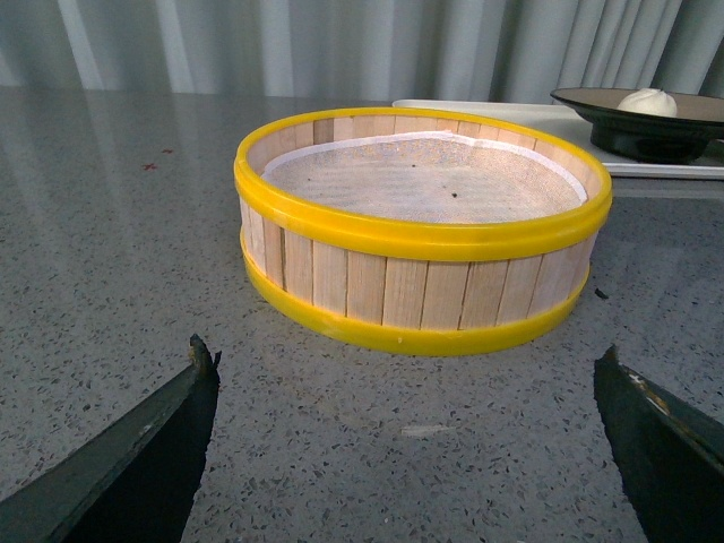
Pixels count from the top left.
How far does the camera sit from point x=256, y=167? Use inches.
Estimated at 10.6 inches.
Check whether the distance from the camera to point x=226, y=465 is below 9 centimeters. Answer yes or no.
no
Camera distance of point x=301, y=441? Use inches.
I'd say 6.7 inches.
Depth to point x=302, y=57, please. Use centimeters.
Close to 69.3 centimeters.
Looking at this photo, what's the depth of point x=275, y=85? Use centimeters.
About 70.8 centimeters.
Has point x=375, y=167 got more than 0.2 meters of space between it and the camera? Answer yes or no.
yes
